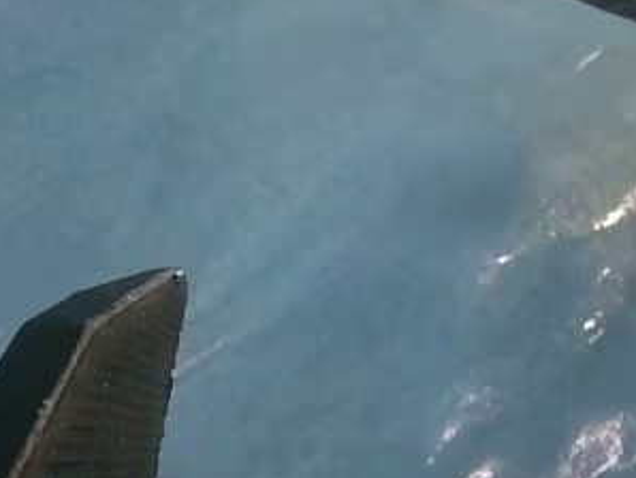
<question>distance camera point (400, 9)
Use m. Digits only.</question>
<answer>0.307</answer>
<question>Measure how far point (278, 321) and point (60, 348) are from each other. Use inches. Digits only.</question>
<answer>4.5</answer>
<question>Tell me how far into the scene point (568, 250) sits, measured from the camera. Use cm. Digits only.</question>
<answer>21.9</answer>
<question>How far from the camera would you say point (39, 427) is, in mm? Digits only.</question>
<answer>70</answer>
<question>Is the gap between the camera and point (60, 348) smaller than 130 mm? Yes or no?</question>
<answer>yes</answer>
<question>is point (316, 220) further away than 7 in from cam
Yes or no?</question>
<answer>yes</answer>
